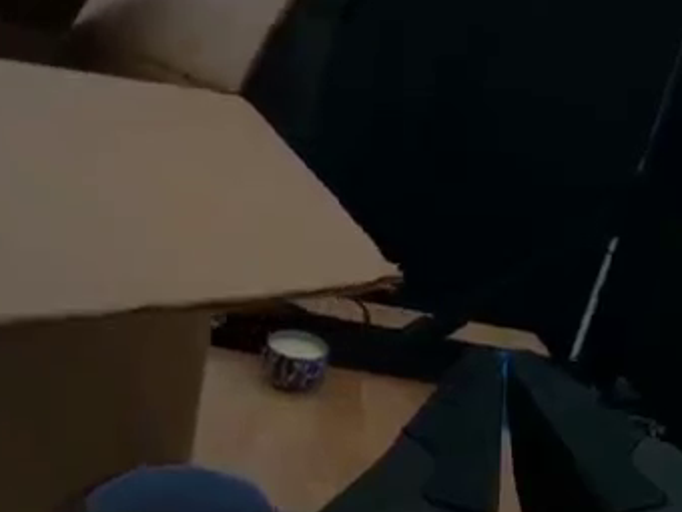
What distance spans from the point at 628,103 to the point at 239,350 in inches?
24.64

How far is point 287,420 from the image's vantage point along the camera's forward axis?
556mm

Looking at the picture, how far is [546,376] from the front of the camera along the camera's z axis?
88mm

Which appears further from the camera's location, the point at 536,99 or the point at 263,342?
the point at 536,99

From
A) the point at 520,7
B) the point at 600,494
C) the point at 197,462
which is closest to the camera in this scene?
the point at 600,494

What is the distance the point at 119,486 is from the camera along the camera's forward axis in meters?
0.32

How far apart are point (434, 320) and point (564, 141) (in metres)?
0.34

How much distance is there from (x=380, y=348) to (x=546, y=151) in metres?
0.40

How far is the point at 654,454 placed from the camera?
6.4 cm

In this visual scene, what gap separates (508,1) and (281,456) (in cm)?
66.2

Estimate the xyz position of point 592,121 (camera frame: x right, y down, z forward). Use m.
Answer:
(0.354, -0.190, 0.873)

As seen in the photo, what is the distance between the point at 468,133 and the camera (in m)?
0.88

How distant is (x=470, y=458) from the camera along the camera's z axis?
0.07 metres

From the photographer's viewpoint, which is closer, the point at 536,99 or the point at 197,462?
the point at 197,462

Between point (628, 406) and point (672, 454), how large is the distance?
694 millimetres

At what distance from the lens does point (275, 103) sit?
644mm

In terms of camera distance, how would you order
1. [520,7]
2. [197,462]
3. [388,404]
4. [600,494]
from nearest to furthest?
[600,494]
[197,462]
[388,404]
[520,7]

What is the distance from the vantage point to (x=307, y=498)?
1.535 feet

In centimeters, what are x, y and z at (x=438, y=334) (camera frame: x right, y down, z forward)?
(11.1, 8.8, 72.6)

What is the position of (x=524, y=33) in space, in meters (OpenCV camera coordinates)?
(0.250, -0.303, 0.859)

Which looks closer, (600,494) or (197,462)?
(600,494)

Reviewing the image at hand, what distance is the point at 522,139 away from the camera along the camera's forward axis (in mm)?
880

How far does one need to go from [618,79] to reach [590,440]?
0.91m
